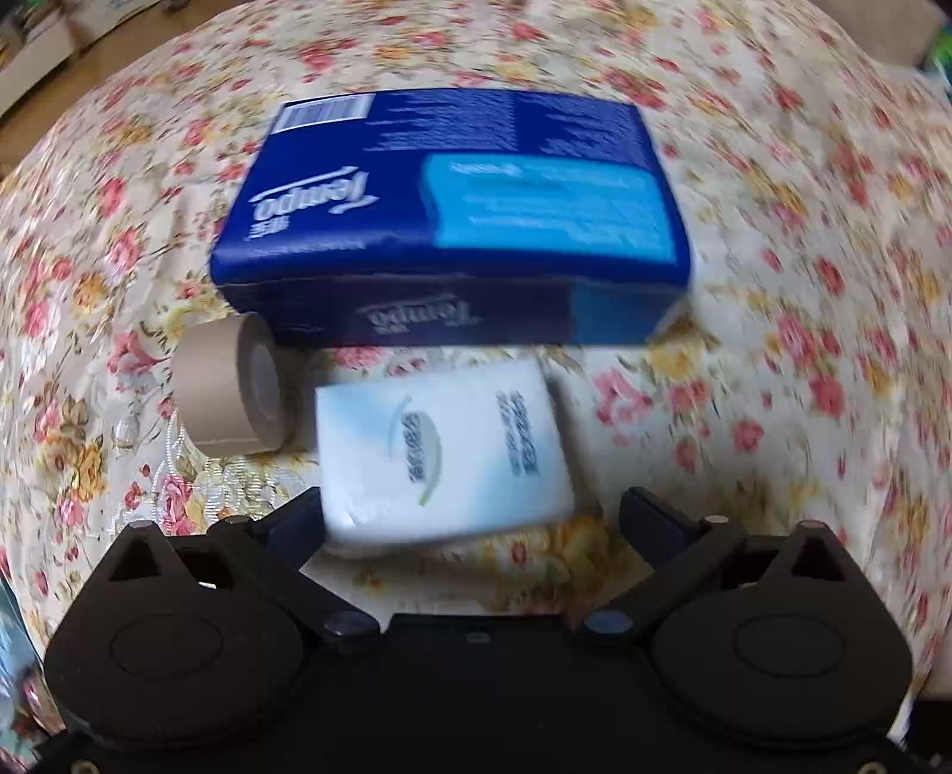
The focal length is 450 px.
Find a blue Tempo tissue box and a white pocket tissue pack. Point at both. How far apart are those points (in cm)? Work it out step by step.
Blue Tempo tissue box: pixel (459, 209), depth: about 12.0 cm
White pocket tissue pack: pixel (444, 459), depth: about 12.1 cm
Gap in the image plane: about 7.1 cm
Depth gap = 12.1 - 12.0 = 0.1 cm
Distance = sqrt(gap in the image plane^2 + depth gap^2) = sqrt(7.1^2 + 0.1^2) = 7.1 cm
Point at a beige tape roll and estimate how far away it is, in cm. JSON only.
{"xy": [232, 387], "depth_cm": 11.2}
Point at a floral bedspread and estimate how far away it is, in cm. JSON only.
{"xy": [804, 298], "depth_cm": 18.5}
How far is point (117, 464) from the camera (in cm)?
13.9
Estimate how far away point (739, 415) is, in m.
0.158
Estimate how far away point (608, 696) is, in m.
0.047
